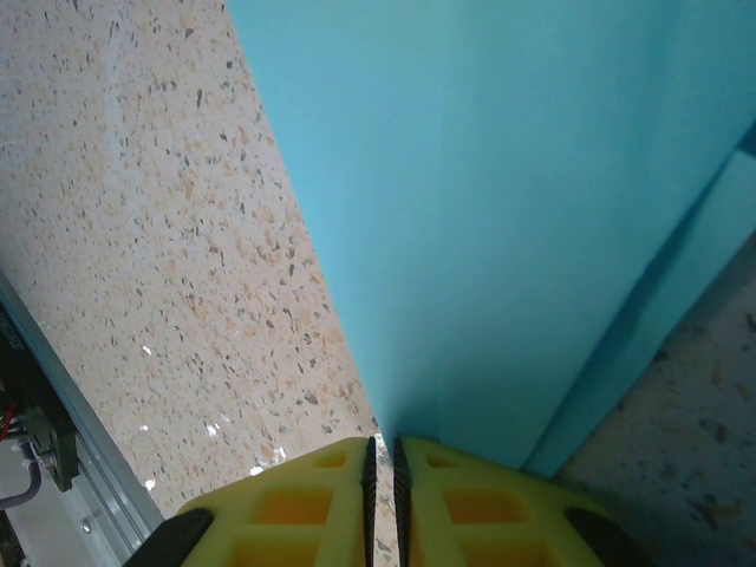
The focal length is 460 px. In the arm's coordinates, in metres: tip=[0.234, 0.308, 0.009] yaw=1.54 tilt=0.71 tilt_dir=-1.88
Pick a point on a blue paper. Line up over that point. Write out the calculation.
Blue paper: pixel (497, 160)
Where the gripper would land: (392, 455)
Offset right in the image ≈ 0.020 m
Offset up in the image ≈ 0.059 m
Image right, in the arm's axes = (cos(yaw), sin(yaw)) = (cos(1.54), sin(1.54)) = (0.031, 1.000)
Image up, in the arm's axes = (-sin(yaw), cos(yaw)) = (-1.000, 0.031)
Move = offset right × image right + offset up × image up = 0.020 × (0.031, 1.000) + 0.059 × (-1.000, 0.031) = (-0.058, 0.022) m
Target = tip + move = (0.234, 0.308) + (-0.058, 0.022) = (0.176, 0.330) m
Length of the move = √((-0.058)² + 0.022²) = 0.062 m
Lined up already (within 0.02 m)? 0.062 ≥ 0.02, so no
